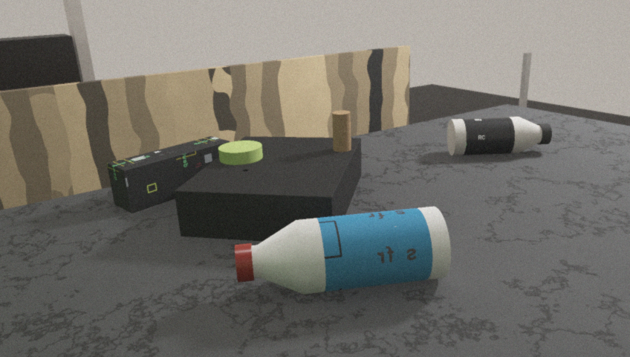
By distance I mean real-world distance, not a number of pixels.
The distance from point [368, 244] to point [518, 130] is 42 centimetres.
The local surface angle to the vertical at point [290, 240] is 50 degrees.
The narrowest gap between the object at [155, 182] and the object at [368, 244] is 23 centimetres.
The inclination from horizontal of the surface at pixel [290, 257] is 65 degrees.
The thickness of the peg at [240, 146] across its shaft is 5 centimetres.
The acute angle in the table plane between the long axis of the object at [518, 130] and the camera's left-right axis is 1 degree.
